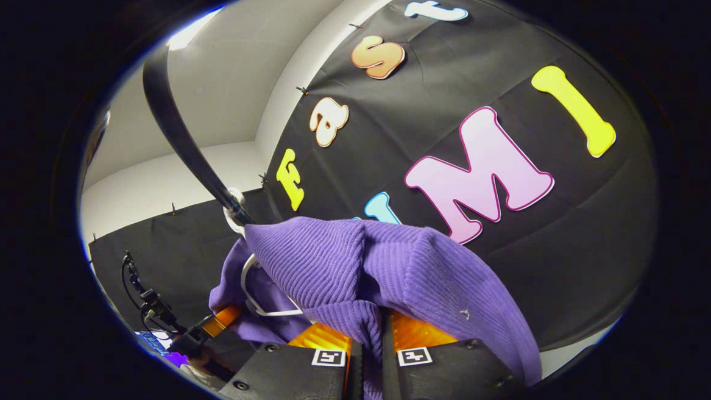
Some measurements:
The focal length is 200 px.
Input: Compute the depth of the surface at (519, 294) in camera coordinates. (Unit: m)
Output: 0.370
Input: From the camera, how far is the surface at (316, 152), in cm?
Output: 82.2
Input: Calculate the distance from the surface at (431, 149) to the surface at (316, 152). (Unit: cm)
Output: 50.9
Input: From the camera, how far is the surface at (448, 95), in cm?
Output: 41.8
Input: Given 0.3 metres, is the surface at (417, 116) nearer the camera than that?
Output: no
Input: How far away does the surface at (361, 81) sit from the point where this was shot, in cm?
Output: 60.1
